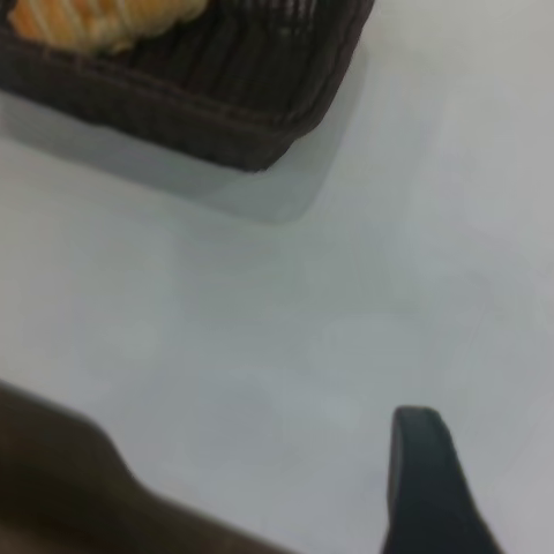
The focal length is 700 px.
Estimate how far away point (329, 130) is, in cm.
54.0
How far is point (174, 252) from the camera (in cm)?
48.6
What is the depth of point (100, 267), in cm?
47.8
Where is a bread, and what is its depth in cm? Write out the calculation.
Pixel: (79, 25)
Endpoints: (13, 26), (172, 26)
Apparent size = 172 - 13 = 159 px
Actual size ~ 11.2 cm
Distance from the camera = focal length * actual size / apparent size = 700 * 11.2 / 159 = 49.3 cm
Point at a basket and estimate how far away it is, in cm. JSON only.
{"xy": [242, 80], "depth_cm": 53.7}
